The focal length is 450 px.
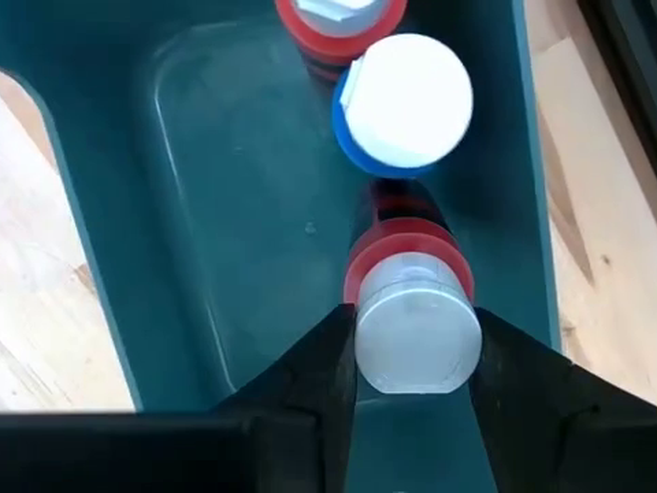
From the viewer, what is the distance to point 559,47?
7.09 inches

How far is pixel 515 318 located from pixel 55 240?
198 mm

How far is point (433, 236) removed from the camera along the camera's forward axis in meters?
0.110

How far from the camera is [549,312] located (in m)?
0.121

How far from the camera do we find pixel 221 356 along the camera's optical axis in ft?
0.696

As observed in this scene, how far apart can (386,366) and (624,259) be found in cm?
16.4

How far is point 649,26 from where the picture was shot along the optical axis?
0.161m

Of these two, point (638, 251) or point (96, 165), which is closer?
point (96, 165)

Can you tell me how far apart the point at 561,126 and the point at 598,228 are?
0.163 feet

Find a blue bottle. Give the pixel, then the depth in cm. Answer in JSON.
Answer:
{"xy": [401, 96], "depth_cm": 9.2}

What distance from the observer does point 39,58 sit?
0.143 m

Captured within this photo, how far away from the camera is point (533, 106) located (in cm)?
11.1

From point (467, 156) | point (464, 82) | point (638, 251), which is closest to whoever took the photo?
point (464, 82)

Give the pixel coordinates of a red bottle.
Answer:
(340, 14)

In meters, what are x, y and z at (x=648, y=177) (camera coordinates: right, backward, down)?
(0.145, -0.188, -0.032)

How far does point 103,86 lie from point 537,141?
0.151 meters

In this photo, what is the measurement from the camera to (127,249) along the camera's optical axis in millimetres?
172

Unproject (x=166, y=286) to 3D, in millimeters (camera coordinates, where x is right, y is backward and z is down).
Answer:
(-66, -189, 17)

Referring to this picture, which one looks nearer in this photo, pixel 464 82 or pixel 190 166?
pixel 464 82
